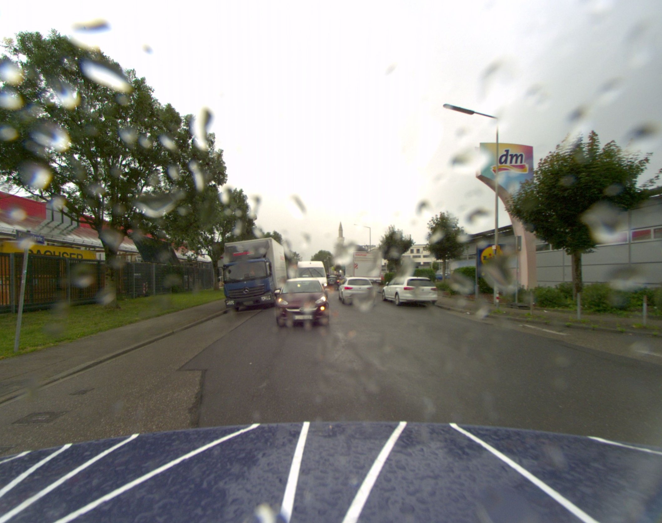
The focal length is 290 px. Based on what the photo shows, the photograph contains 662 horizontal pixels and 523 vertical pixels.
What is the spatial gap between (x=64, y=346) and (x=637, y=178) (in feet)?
60.7

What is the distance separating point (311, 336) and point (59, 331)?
7.87m

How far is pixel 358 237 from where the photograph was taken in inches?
1029

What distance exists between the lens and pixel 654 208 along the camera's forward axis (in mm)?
15049

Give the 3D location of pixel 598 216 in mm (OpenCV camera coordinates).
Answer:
(9808, -1628, 11700)

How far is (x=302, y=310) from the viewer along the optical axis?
28.0 ft

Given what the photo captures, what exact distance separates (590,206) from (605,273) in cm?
814

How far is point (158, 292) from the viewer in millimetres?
20517

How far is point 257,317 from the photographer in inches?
453

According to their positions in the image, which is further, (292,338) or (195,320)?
(195,320)

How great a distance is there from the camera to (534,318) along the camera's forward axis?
9900 mm

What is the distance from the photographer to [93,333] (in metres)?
8.15

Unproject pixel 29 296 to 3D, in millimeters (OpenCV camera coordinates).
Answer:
(-12728, 1440, 10847)

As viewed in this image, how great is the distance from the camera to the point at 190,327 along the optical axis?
9749 mm

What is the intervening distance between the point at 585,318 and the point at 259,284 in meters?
12.1

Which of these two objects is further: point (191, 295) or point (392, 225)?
point (392, 225)

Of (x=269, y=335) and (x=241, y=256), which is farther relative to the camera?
(x=241, y=256)

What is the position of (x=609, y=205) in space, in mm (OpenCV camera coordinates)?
(9984, -1962, 11482)

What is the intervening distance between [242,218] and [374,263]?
12508 millimetres

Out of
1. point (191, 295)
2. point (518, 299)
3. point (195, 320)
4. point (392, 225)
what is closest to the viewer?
point (195, 320)

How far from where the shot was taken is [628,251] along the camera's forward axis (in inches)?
634

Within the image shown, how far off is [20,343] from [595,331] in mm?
14915

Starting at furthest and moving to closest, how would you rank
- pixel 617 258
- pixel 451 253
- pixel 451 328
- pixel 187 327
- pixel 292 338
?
pixel 451 253
pixel 617 258
pixel 187 327
pixel 451 328
pixel 292 338
